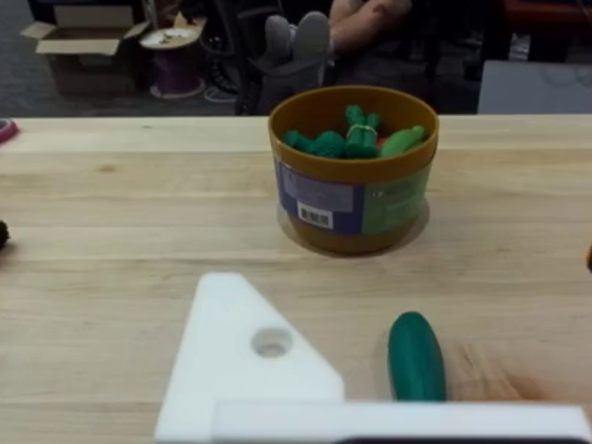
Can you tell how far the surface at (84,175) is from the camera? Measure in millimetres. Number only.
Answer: 585
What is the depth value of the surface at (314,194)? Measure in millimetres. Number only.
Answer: 410
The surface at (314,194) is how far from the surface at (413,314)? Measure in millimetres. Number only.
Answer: 119
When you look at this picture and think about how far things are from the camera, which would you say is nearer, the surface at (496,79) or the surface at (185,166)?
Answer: surface at (185,166)
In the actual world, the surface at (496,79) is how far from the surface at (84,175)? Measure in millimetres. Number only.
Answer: 1301
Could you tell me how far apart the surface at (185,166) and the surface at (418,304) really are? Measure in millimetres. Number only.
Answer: 307
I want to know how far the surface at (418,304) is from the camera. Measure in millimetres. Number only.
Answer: 400
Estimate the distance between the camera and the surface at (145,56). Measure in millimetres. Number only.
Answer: 3002
